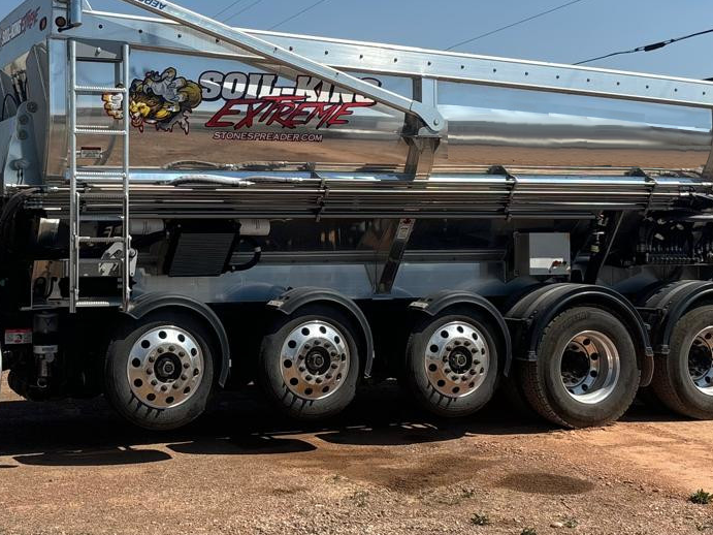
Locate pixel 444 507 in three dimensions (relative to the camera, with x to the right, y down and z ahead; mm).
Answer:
(563, 1577, 7803)

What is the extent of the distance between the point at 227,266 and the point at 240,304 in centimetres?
34

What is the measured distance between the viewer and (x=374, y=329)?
10486 mm

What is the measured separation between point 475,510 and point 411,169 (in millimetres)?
3325

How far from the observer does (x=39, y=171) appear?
28.2 ft

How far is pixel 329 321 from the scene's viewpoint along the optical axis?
9.58 m

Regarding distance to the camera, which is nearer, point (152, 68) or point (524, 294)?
point (152, 68)

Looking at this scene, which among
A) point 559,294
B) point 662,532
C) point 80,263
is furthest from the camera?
point 559,294

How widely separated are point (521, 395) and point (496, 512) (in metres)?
2.95

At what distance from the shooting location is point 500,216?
10704 millimetres

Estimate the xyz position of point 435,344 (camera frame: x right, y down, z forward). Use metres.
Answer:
(0.66, 0.65, 10.02)

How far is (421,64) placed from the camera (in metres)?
9.95

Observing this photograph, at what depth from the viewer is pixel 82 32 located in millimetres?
8412

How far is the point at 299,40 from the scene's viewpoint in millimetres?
9404

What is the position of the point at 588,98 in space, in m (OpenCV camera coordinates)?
(2.13, -1.57, 10.90)

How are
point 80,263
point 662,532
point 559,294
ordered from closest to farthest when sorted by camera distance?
point 662,532, point 80,263, point 559,294

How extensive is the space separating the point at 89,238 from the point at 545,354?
415 cm

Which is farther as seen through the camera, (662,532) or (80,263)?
(80,263)

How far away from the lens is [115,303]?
8.76 meters

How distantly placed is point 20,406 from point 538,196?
5606mm

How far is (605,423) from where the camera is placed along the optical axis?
10895mm

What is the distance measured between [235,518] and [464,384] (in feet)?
10.9

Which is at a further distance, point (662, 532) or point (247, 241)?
point (247, 241)
